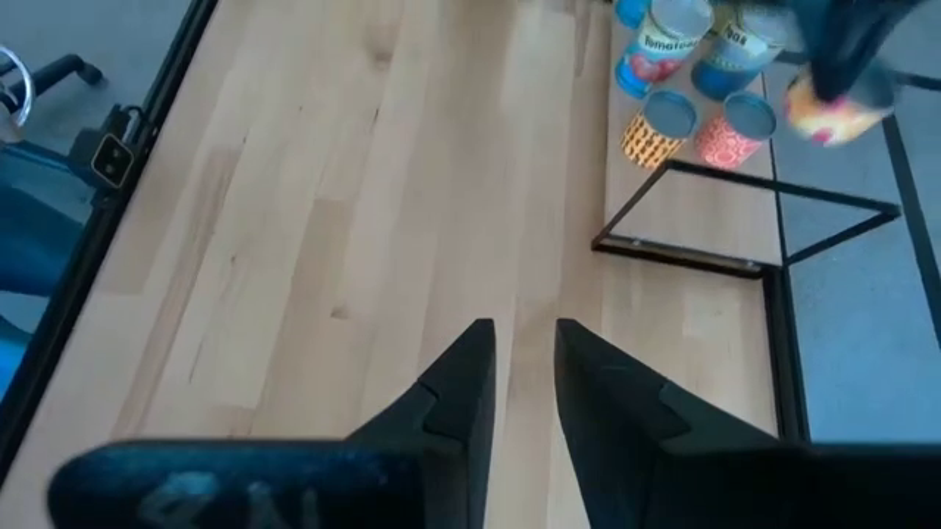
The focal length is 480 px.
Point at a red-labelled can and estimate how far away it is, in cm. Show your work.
Location: (740, 130)
Endpoints: (719, 115), (754, 151)
Span in pixels = sqrt((754 - 719)^2 + (151 - 115)^2) = 50 px
True span ≈ 5.5 cm
Distance = focal length * true span / span in pixels = 480 * 5.5 / 50 = 52.8 cm
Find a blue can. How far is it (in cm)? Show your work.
Location: (750, 41)
Endpoints: (719, 32), (762, 68)
Span in pixels = sqrt((762 - 719)^2 + (68 - 32)^2) = 56 px
True span ≈ 6.3 cm
Distance = focal length * true span / span in pixels = 480 * 6.3 / 56 = 54.0 cm
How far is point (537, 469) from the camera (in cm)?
45.7
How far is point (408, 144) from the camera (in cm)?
56.6
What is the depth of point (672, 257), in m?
0.550
